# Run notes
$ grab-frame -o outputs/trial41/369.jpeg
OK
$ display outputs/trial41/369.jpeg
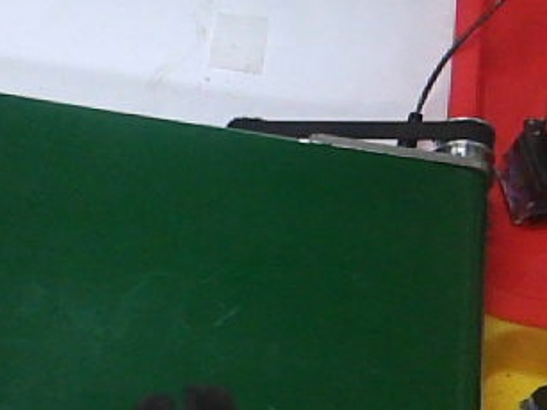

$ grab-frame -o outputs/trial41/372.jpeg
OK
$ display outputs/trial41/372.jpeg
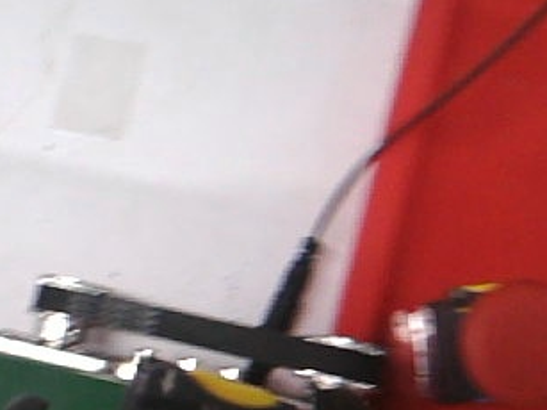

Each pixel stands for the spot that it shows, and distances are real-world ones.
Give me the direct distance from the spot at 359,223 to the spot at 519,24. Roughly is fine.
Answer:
~4 inches
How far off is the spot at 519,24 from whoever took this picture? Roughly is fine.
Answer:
It's roughly 14 inches from the lens.
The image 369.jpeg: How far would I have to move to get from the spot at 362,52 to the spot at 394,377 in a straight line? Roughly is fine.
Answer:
Around 9 inches.
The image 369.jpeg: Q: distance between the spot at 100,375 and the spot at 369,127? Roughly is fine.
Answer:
approx 6 inches
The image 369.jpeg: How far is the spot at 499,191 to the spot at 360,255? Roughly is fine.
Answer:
Close to 5 inches.
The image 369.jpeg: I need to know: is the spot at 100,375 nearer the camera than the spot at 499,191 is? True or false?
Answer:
true
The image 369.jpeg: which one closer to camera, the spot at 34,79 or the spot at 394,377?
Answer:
The spot at 394,377 sits closer.
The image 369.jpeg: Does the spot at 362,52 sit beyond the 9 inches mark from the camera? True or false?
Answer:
true
